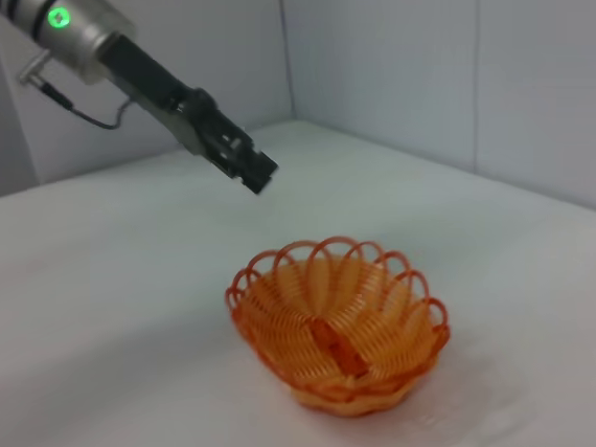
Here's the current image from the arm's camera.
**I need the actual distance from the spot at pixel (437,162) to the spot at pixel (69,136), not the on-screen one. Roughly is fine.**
20 inches

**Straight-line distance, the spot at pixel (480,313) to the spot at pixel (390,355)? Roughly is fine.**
3 inches

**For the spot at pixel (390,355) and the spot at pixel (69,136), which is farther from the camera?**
the spot at pixel (69,136)

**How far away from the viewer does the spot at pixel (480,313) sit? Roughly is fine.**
18 inches

